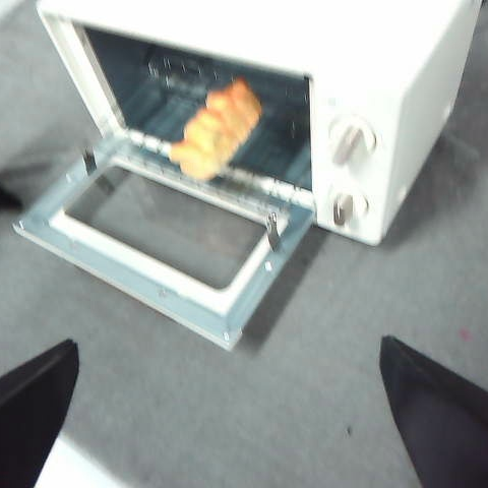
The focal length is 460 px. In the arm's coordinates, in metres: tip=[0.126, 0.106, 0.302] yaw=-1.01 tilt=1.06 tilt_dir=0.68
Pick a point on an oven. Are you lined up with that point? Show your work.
Oven: pixel (383, 61)
Spot straight below the gripper: below the picture
Offset right in the picture: about 0.091 m
Offset up in the picture: about 0.241 m
Picture right, in the arm's axes = (cos(yaw), sin(yaw)) = (cos(-1.01), sin(-1.01)) = (0.532, -0.847)
Picture up, in the arm's axes = (-sin(yaw), cos(yaw)) = (0.847, 0.532)
Move = offset right * picture right + offset up * picture up = 0.091 * (0.532, -0.847) + 0.241 * (0.847, 0.532) = (0.253, 0.051) m
New position = tip + move = (0.126, 0.106) + (0.253, 0.051) = (0.379, 0.157) m
Length of the move = sqrt(0.253^2 + 0.051^2) = 0.258 m
Lined up (within 0.02 m)? 0.258 >= 0.02, so no
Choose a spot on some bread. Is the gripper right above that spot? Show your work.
Bread: pixel (216, 126)
Spot straight below the gripper: below the picture
Offset right in the picture: about -0.044 m
Offset up in the picture: about 0.298 m
Picture right, in the arm's axes = (cos(yaw), sin(yaw)) = (cos(-1.01), sin(-1.01)) = (0.532, -0.847)
Picture up, in the arm's axes = (-sin(yaw), cos(yaw)) = (0.847, 0.532)
Move = offset right * picture right + offset up * picture up = -0.044 * (0.532, -0.847) + 0.298 * (0.847, 0.532) = (0.229, 0.196) m
New position = tip + move = (0.126, 0.106) + (0.229, 0.196) = (0.355, 0.302) m
Length of the move = sqrt(0.229^2 + 0.196^2) = 0.301 m
Lined up (within 0.02 m)? 0.301 >= 0.02, so no
